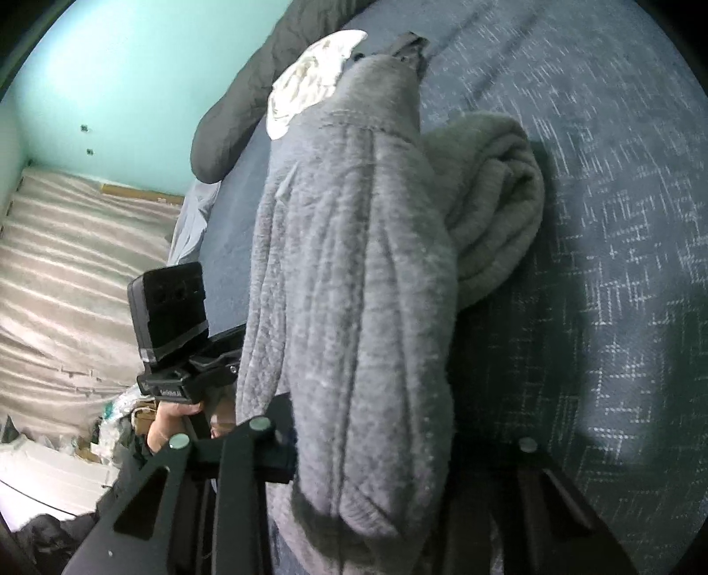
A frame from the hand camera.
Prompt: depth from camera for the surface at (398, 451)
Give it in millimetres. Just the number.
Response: 63

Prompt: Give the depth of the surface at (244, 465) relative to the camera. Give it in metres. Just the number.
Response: 0.062

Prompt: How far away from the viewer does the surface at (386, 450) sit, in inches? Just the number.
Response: 2.5

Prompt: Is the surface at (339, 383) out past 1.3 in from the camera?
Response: Yes.

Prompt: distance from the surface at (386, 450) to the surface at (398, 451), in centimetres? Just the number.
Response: 0.3

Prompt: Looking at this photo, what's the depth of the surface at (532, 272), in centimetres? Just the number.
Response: 11.4

